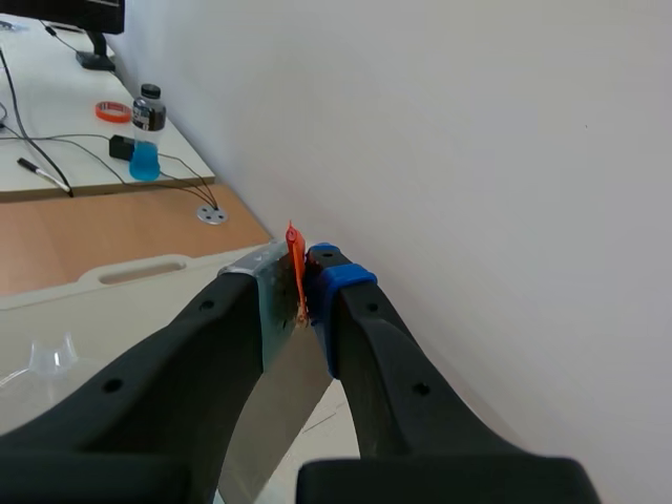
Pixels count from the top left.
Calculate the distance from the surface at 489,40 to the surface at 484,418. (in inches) 22.2 in.
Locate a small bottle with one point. 148,146
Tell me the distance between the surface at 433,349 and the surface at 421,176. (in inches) 11.6 in.
